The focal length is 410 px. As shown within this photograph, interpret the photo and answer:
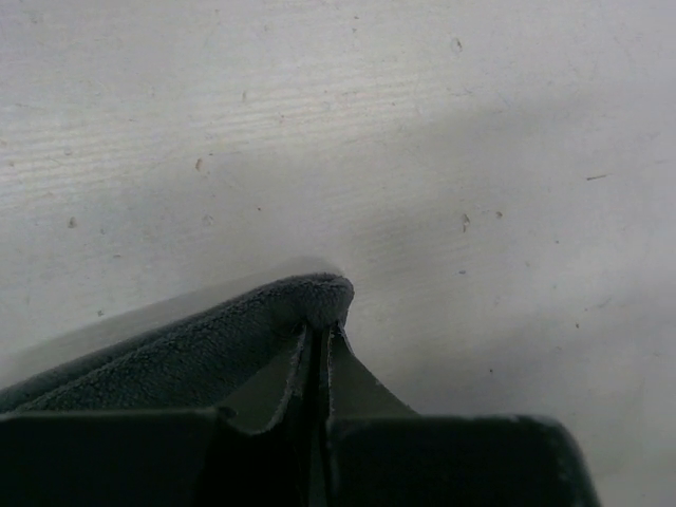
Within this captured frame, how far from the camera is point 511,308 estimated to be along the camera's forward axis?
176 millimetres

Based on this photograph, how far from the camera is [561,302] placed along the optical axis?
181 mm

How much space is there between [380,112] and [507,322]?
103 mm

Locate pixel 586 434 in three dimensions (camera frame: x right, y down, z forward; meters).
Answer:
(0.119, 0.088, 0.201)

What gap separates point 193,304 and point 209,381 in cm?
2.7

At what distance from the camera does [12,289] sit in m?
0.131

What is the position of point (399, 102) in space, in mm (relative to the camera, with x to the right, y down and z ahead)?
(20, -55, 147)

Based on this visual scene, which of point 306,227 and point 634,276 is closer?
point 306,227

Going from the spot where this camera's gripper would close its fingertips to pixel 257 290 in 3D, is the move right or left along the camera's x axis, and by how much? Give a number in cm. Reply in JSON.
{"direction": "left", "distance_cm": 2.3}

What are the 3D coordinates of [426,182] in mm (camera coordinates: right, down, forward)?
(31, -28, 156)

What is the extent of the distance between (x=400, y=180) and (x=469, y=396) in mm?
100

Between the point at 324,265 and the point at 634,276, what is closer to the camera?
the point at 324,265

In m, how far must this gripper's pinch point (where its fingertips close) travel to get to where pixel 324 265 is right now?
0.022

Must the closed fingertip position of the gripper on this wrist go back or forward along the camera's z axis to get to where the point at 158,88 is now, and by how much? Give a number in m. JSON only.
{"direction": "back", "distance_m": 0.019}

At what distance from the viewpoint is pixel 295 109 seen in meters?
0.140

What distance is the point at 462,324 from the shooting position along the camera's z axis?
0.563 feet

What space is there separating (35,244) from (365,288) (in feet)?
0.366

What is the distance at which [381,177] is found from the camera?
0.497 feet

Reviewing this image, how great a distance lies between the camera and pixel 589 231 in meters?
0.177

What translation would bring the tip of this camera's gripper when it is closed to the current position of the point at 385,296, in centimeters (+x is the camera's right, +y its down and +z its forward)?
(2.4, -0.9, 1.3)

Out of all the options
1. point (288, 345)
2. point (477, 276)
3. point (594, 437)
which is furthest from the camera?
point (594, 437)

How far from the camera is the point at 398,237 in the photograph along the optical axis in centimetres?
15.8

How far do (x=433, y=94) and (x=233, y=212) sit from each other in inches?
3.29

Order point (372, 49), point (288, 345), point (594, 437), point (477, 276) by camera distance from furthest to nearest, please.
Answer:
point (594, 437) > point (477, 276) > point (372, 49) > point (288, 345)

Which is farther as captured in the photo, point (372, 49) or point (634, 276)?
point (634, 276)

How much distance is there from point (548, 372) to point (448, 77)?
136 millimetres

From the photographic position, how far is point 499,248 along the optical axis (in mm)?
169
